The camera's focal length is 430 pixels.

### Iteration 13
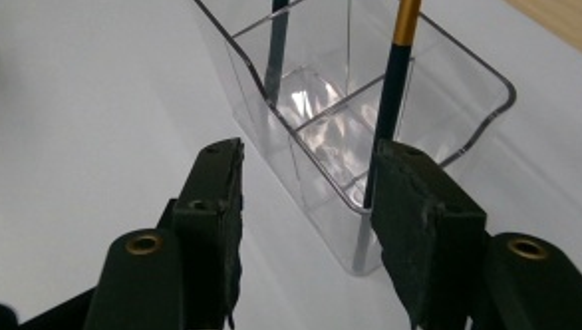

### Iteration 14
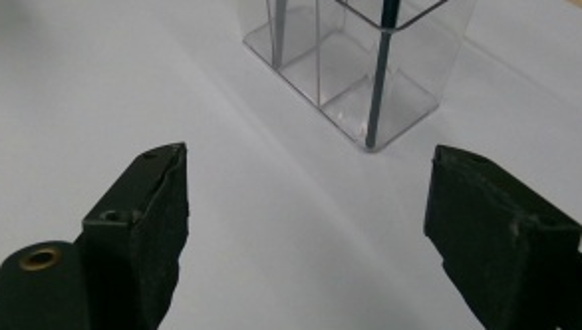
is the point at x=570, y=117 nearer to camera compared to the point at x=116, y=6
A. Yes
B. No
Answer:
A
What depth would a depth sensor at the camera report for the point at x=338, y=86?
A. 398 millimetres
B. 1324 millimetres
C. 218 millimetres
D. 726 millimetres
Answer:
C
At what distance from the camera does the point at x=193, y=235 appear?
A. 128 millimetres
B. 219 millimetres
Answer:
B
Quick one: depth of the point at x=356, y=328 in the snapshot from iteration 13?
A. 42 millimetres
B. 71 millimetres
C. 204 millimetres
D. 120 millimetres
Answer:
C
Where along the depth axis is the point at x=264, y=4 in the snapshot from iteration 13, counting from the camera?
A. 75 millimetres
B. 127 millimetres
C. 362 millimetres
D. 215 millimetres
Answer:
D
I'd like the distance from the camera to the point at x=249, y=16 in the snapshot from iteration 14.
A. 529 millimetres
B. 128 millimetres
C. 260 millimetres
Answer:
C
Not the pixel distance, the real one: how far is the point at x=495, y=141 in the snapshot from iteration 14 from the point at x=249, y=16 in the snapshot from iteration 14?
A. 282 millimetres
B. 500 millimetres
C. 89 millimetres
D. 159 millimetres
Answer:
D
